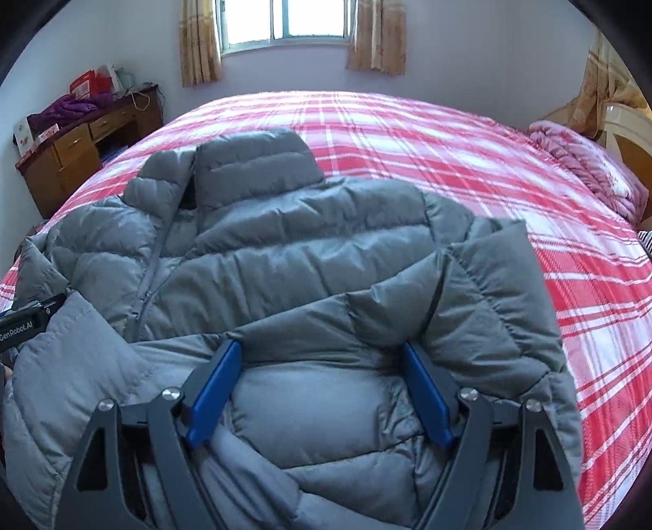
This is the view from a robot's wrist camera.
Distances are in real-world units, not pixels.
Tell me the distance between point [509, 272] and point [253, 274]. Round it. 13 cm
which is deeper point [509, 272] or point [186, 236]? point [186, 236]
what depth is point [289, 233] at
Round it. 14 cm
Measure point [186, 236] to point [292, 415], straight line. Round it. 15 cm
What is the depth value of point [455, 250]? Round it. 11 cm
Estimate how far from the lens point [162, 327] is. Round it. 11 cm
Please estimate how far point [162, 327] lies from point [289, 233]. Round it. 9 cm
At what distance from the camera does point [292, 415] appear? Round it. 8 cm
